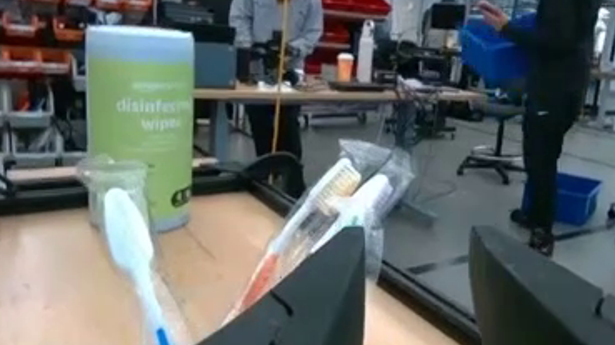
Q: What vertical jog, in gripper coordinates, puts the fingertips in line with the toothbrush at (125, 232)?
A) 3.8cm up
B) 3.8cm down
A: B
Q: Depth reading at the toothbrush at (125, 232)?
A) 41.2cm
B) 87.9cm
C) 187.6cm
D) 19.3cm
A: D
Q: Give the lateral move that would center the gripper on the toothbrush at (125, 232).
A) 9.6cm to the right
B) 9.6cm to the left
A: B
